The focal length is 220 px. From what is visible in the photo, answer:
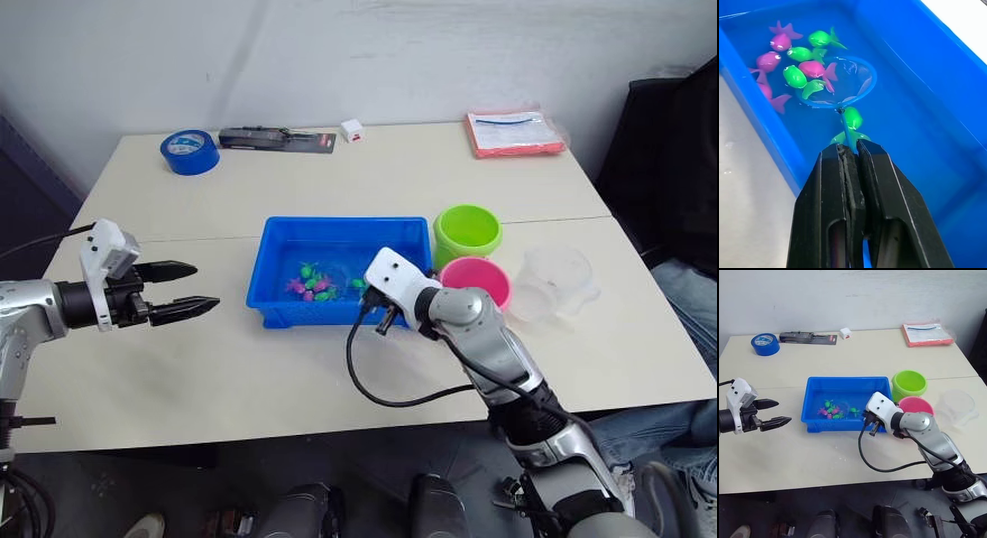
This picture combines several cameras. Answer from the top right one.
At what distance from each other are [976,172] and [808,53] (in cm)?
20.1

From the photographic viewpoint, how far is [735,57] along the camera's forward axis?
5.03 inches

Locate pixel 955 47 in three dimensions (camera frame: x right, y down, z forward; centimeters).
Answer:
(9.5, -8.1, 21.1)

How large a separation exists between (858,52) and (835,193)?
0.213 metres

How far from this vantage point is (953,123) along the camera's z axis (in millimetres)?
239

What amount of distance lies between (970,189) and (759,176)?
0.191 m

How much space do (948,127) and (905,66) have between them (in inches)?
3.19

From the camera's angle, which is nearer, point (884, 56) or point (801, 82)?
point (801, 82)

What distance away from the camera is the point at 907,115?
0.756ft

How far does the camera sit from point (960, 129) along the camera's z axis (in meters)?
0.237

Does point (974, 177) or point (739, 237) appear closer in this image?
point (739, 237)

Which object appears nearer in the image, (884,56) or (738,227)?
(738,227)

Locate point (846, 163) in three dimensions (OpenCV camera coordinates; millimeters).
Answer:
(-2, 10, 74)

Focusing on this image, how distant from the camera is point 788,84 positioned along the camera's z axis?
19.3 centimetres

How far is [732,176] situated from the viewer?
0.557ft

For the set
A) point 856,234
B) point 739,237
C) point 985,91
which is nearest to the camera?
point 856,234

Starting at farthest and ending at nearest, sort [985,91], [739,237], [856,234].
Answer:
1. [985,91]
2. [739,237]
3. [856,234]

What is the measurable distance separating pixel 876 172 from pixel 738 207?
14.1cm

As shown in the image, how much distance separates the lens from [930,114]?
0.241 metres

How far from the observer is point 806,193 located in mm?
63

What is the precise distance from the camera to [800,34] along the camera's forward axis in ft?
0.746

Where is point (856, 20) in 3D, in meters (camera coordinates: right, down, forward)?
(0.004, -0.136, 0.262)

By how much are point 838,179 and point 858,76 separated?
16.4 centimetres
